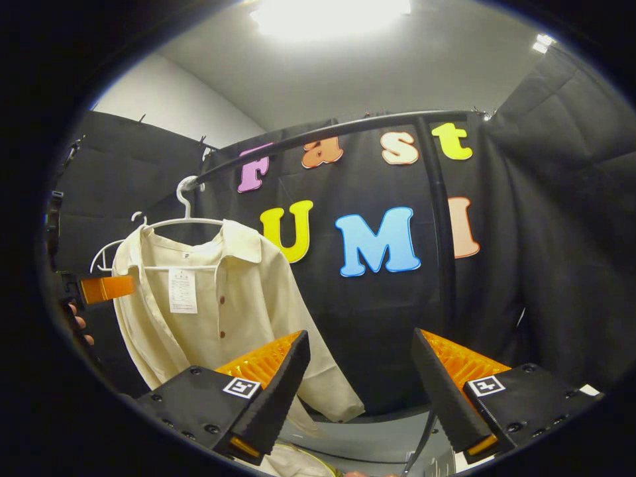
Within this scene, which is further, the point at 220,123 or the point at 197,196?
the point at 220,123

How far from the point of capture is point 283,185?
3.665 feet

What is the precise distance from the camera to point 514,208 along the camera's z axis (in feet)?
2.24

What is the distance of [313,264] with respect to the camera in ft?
3.34

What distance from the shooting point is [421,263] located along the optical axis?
0.87 metres

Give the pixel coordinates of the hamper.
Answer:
[289, 465]

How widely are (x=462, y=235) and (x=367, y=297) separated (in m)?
0.57

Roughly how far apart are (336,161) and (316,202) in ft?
0.90

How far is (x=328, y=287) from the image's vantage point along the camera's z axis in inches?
38.85

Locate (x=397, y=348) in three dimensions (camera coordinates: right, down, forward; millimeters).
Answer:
(369, 632, 877)

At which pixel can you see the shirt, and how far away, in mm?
(226,311), 332 mm

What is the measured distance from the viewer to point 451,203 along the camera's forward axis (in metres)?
0.85

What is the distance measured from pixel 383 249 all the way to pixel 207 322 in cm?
78.7

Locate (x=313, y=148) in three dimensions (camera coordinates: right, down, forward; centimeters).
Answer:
(-4.5, -57.5, 110.5)

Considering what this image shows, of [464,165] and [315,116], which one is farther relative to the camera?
[315,116]

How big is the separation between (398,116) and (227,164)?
0.27m

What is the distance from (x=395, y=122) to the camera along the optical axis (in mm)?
213

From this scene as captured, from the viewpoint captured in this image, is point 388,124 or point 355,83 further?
point 355,83

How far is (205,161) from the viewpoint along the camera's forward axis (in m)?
1.38
